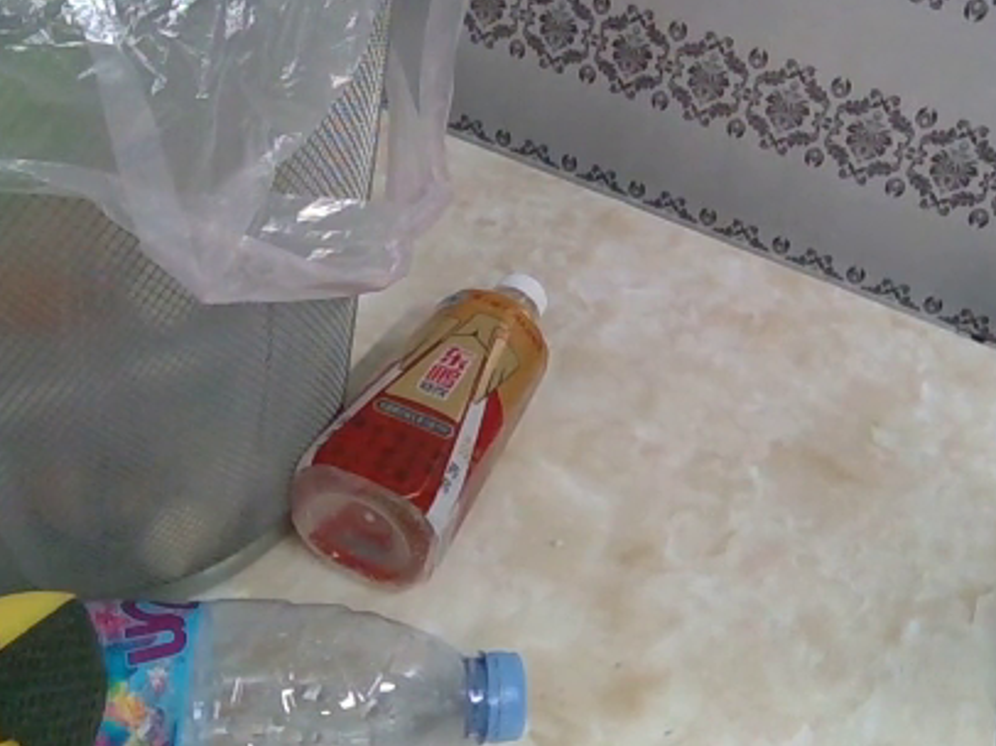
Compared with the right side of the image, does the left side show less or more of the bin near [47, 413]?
more
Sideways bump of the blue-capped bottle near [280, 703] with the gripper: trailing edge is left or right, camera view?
right
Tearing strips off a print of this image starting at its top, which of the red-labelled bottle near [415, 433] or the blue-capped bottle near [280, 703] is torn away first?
the red-labelled bottle
